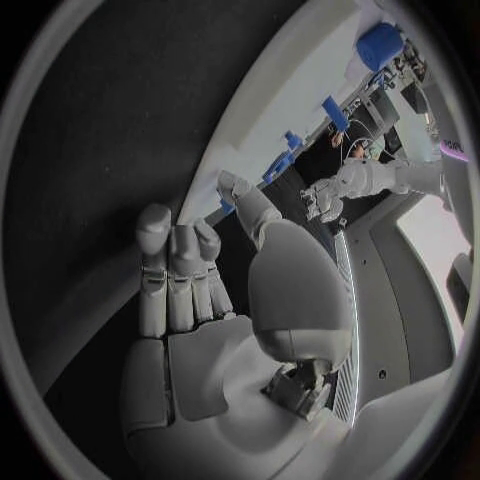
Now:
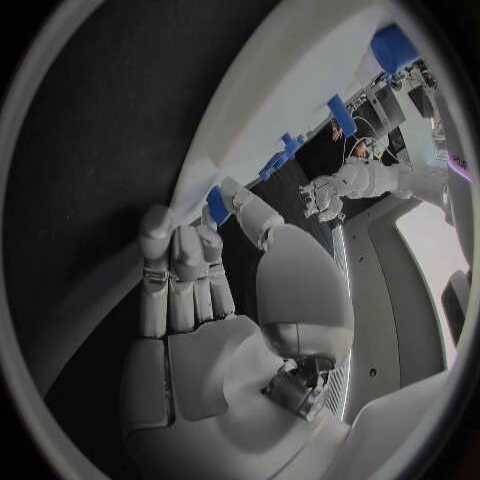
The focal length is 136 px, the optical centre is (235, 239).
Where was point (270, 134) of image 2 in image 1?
[274, 132]
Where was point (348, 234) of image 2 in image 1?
[351, 239]
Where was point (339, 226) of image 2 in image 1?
[341, 231]
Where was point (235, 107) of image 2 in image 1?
[252, 102]
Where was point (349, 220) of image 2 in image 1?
[351, 225]
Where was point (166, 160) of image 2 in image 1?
[194, 144]
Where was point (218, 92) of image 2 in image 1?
[239, 91]
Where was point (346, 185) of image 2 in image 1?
[345, 185]
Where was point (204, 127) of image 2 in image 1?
[226, 118]
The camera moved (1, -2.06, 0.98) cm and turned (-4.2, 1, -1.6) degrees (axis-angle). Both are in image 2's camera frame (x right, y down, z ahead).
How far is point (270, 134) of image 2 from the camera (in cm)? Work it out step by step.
Match in image 1: (274, 132)
Lens distortion: too large to triangulate
Depth by eye ≈ 7.8 cm
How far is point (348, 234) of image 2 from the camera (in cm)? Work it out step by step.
Match in image 1: (351, 239)
Lens distortion: too large to triangulate
Depth by eye ≈ 230.3 cm
